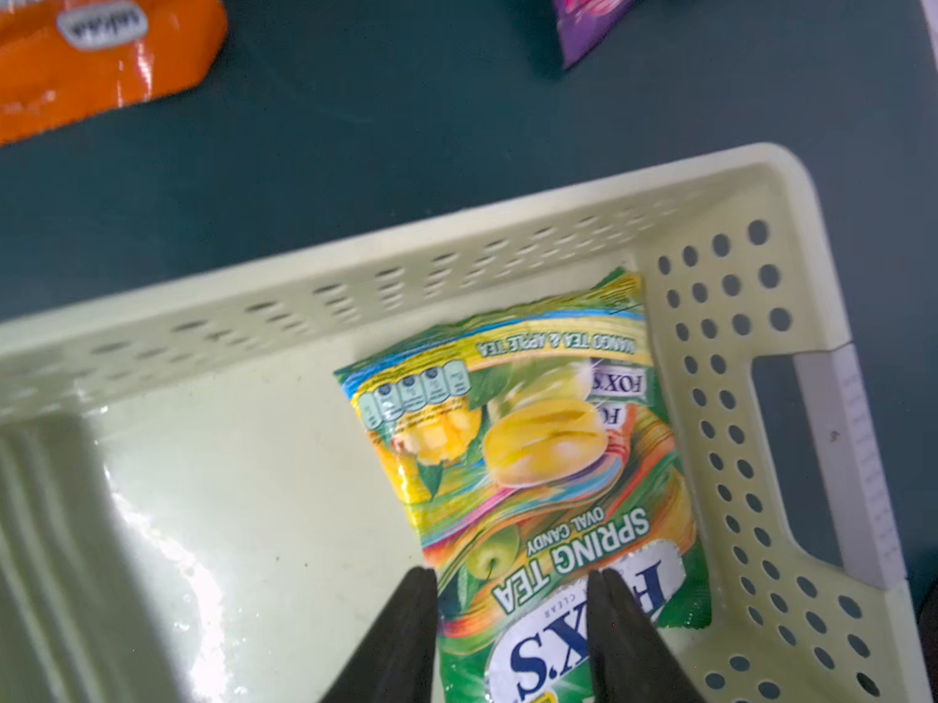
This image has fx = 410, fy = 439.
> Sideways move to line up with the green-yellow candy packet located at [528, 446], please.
0.8 centimeters right
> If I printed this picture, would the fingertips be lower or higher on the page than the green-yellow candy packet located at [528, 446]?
lower
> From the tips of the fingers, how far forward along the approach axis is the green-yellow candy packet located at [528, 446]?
7.1 centimeters
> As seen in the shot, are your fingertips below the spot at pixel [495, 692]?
no
